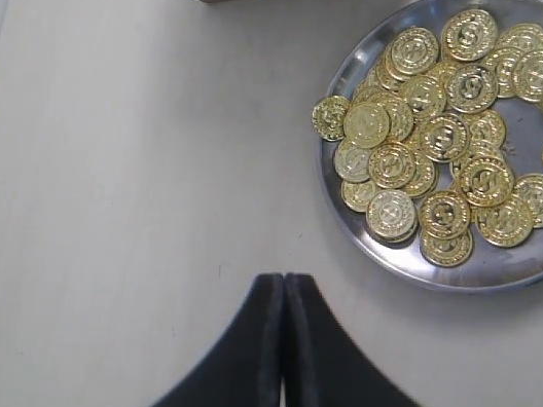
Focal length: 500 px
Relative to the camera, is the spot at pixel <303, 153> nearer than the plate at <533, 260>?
No.

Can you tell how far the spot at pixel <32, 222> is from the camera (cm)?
55.7 centimetres.

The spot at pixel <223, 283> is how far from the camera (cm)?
43.5 centimetres.

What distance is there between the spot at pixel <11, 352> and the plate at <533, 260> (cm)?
51.8 centimetres.

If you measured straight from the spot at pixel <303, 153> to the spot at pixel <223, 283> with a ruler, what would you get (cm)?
13.0 centimetres.

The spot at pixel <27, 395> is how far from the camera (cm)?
54.6 centimetres.

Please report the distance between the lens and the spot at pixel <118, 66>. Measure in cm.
50.8 centimetres.

